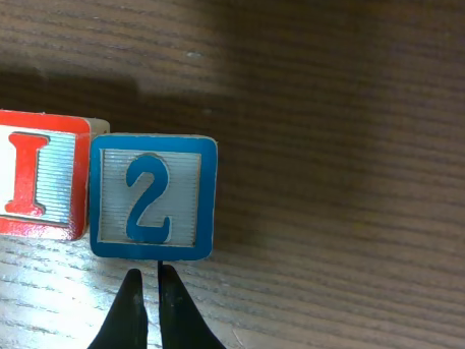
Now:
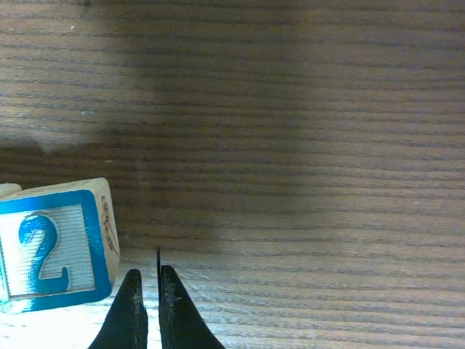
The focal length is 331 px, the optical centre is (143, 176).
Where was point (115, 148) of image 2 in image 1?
[216, 98]
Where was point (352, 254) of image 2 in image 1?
[448, 252]
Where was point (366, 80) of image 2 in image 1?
out of view
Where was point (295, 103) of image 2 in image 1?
[423, 78]
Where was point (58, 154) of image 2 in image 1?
[154, 95]
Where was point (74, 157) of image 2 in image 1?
[171, 101]
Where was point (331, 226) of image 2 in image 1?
[431, 218]
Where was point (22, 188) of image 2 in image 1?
[111, 129]
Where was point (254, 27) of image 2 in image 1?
out of view
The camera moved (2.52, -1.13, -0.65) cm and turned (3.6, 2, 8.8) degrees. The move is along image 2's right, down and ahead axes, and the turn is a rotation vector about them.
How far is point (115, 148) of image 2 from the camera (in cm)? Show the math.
Same point in image 1: (216, 98)
Lens distortion: small
Without the rotation = (216, 98) rotated by (-3.6, -2, -8.8) degrees = (192, 111)
Shift in x = 192 - 115 = 77 px
Pixels from centre = 192 - 143 = 49 px
Depth = (focal length × move right - pixels from centre × move ahead) / shift = (331 × 2.52 - 49 × (-0.65)) / 77 = (834.12 - (-31.85)) / 77 = 865.97 / 77 = 11.2 cm
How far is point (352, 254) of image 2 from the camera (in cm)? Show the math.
Same point in image 1: (448, 252)
Lens distortion: small
Without the rotation = (448, 252) rotated by (-3.6, -2, -8.8) degrees = (440, 225)
Shift in x = 440 - 352 = 88 px
Pixels from centre = 440 - 143 = 297 px
Depth = (focal length × move right - pixels from centre × move ahead) / shift = (331 × 2.52 - 297 × (-0.65)) / 88 = (834.12 - (-193.05)) / 88 = 1027.17 / 88 = 11.7 cm
